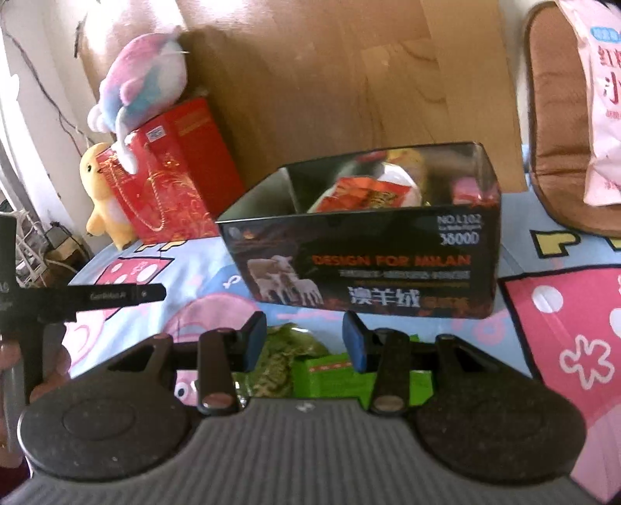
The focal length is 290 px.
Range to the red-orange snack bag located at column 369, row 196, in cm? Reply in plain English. 22.2 cm, roughly.
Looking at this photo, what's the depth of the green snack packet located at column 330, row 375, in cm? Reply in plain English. 14.9 cm or so.
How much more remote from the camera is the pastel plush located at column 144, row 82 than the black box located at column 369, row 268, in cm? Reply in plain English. Roughly 10.5 cm farther from the camera.
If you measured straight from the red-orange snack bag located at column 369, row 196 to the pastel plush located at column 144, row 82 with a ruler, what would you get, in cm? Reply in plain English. Looks like 31.2 cm.
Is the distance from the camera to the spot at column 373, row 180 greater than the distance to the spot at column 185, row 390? yep
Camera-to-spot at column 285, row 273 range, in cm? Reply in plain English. Looks like 21.3 cm.
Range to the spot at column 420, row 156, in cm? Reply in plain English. The spot at column 420, row 156 sits about 23.6 cm away.
